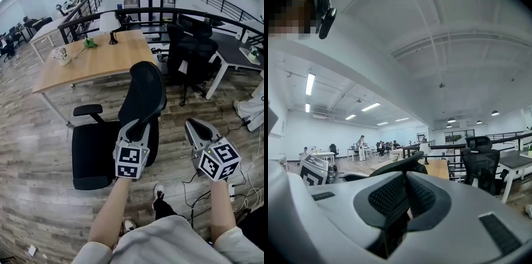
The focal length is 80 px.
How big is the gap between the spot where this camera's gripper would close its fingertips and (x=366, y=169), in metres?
3.68

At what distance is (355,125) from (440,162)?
21.824 ft

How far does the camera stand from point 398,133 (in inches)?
232.39

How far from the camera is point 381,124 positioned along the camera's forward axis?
6389 mm

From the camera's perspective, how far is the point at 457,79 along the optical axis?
2226 millimetres

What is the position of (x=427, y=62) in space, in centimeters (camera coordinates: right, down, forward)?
(78.7, -213.2, 180.4)

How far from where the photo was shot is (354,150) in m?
4.49

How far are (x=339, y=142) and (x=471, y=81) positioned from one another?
8.55 m

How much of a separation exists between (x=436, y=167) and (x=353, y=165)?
399.5cm

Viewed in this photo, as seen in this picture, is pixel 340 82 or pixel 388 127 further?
pixel 388 127

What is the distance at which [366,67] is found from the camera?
3.200 feet

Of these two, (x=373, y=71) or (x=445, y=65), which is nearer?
(x=373, y=71)

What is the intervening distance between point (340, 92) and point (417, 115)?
134.73 inches

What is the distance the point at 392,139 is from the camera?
593.1cm

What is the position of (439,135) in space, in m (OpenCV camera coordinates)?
(3.050, 0.303, 5.466)

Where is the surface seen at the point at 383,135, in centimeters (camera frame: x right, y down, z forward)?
(-130.2, 31.0, 616.0)

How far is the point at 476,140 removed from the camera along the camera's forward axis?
61.5 cm

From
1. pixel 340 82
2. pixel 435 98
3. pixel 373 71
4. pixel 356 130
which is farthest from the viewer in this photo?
pixel 356 130

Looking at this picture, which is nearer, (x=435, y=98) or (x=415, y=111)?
(x=415, y=111)

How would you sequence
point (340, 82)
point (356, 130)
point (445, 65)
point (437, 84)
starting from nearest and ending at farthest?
point (445, 65) < point (340, 82) < point (437, 84) < point (356, 130)

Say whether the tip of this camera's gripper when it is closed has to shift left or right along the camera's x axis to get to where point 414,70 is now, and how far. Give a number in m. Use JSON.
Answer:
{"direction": "right", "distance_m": 0.451}

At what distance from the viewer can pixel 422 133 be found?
541.5 cm

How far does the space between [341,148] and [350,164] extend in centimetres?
222.7

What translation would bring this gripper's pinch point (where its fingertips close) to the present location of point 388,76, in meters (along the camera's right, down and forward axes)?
(-0.275, -1.219, 1.323)

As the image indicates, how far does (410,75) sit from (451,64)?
1435 mm

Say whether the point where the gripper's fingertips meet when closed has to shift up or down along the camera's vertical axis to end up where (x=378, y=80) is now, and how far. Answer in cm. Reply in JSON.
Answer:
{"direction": "up", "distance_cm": 96.8}

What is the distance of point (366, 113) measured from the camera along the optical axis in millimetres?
5729
